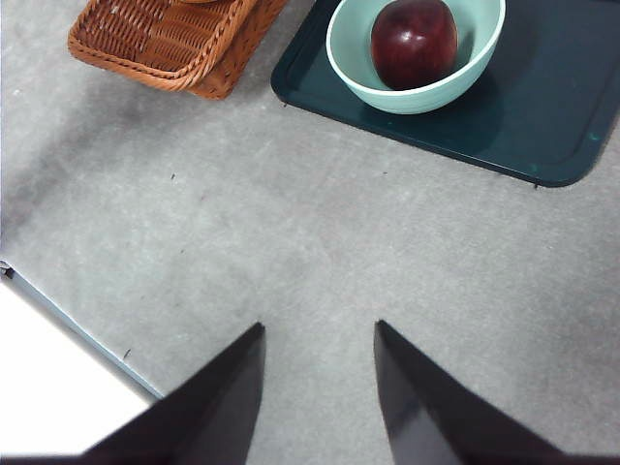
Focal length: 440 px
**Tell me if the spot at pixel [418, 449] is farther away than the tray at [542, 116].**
no

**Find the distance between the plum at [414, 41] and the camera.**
Its depth is about 29.1 cm.

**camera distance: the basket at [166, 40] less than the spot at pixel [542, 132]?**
no

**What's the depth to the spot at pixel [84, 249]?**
40.5 cm from the camera.

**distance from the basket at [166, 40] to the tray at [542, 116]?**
They're about 37.2 cm apart.

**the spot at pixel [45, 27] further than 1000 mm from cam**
no

